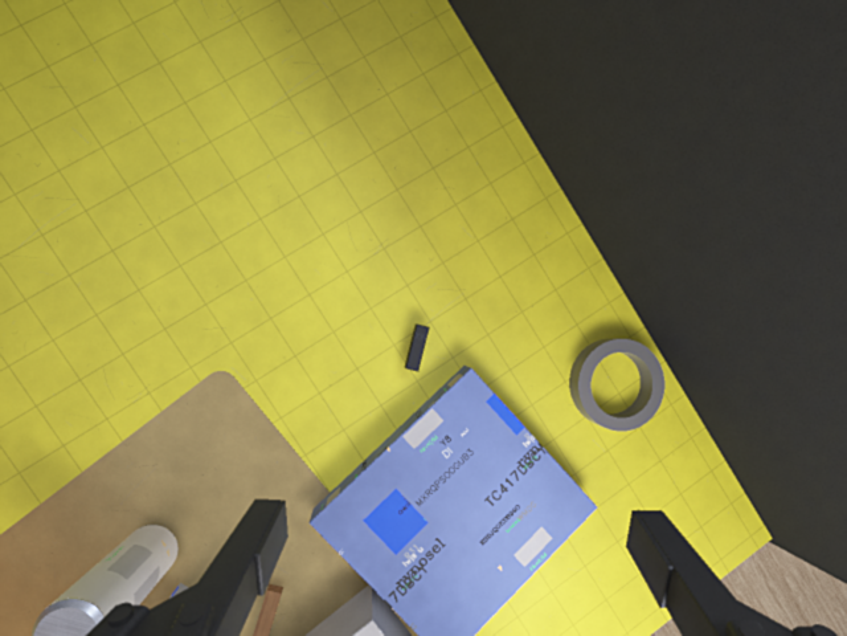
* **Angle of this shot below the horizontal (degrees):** 83 degrees
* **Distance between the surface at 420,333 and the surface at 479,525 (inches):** 8 in
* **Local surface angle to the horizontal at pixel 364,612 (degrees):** 90 degrees
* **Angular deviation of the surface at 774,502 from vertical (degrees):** 0 degrees
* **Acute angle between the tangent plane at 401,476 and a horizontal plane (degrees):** 0 degrees
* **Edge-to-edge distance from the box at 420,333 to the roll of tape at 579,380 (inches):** 7 in
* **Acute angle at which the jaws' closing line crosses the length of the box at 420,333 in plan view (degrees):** 77 degrees
